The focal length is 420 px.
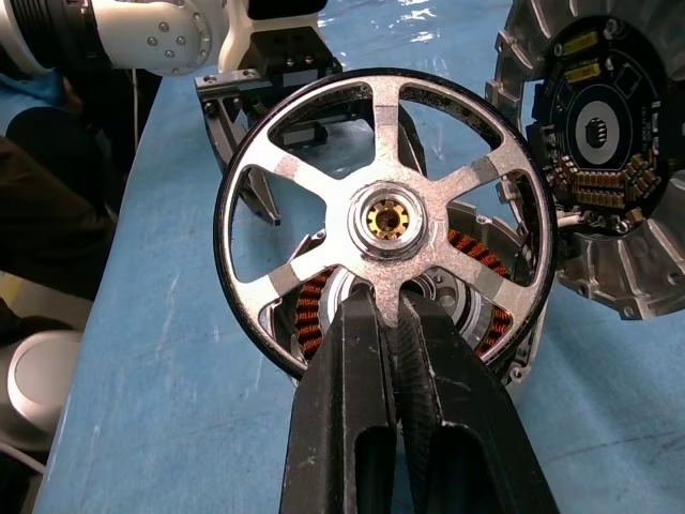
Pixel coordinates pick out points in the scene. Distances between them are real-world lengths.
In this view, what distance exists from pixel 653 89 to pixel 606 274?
45 mm

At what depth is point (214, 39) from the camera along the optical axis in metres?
0.267

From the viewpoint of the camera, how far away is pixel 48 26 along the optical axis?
9.59 inches

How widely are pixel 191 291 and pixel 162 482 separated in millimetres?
89

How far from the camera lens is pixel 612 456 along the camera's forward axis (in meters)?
0.134

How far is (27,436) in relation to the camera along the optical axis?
299 millimetres

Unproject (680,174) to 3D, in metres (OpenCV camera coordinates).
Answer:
(0.076, -0.019, 0.092)

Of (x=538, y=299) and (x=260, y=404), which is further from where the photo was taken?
(x=260, y=404)

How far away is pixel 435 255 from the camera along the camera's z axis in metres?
0.093

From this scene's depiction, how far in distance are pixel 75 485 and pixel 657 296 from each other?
20.1 centimetres

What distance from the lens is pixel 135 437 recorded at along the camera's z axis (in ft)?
0.551

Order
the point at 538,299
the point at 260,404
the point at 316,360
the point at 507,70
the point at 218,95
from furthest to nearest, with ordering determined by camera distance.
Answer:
the point at 218,95, the point at 260,404, the point at 507,70, the point at 538,299, the point at 316,360

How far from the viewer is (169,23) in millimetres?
253

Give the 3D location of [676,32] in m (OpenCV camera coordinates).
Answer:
(0.069, -0.046, 0.085)

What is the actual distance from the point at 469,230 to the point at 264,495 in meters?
0.114

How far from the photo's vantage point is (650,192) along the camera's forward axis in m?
0.098

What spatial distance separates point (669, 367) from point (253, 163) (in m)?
0.156

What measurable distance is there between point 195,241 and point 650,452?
222 millimetres

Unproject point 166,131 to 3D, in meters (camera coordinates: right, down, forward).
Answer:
(-0.139, -0.106, 0.350)

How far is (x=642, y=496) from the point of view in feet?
0.412

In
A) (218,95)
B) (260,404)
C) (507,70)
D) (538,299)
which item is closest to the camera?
(538,299)

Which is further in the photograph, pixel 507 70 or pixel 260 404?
pixel 260 404

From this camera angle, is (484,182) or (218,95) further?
(218,95)
